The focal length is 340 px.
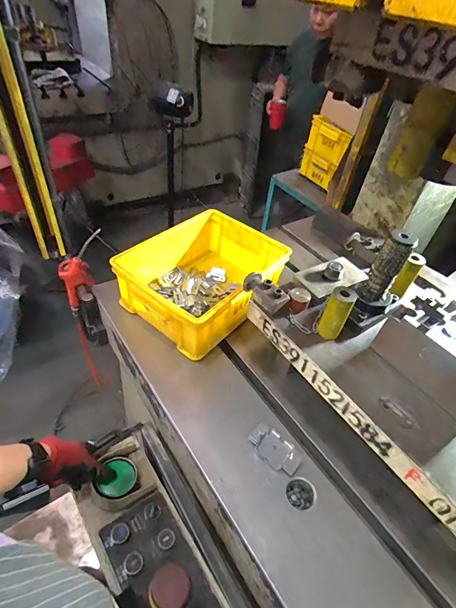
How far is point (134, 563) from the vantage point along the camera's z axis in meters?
0.547

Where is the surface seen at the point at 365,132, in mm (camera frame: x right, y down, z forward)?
(473, -593, 1172)

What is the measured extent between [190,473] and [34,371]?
1.524 m

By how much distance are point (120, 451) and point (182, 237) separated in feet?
1.652

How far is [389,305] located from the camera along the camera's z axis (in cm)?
63.7

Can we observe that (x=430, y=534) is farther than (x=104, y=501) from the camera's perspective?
No

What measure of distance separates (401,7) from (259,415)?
55.8 cm

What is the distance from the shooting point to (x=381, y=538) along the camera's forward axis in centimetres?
52.5

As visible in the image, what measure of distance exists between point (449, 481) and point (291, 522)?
23.0 cm

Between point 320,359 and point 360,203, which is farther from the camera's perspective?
point 360,203

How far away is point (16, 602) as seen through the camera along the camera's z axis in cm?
22.8

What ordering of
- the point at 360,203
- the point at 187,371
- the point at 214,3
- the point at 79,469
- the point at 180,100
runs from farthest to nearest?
the point at 214,3
the point at 180,100
the point at 360,203
the point at 187,371
the point at 79,469

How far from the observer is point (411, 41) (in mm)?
342

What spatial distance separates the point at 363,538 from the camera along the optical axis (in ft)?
1.686

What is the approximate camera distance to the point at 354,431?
54.1cm

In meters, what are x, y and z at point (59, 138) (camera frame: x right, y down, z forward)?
(-0.893, -0.875, 1.805)

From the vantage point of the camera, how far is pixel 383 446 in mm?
505

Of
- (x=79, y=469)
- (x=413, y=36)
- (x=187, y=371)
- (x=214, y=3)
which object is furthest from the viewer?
(x=214, y=3)

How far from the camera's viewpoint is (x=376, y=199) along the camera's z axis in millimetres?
1020

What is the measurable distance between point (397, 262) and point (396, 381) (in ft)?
0.647

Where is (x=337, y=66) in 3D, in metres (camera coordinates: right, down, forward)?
(0.134, -0.291, 0.417)

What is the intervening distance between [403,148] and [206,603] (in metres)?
0.700
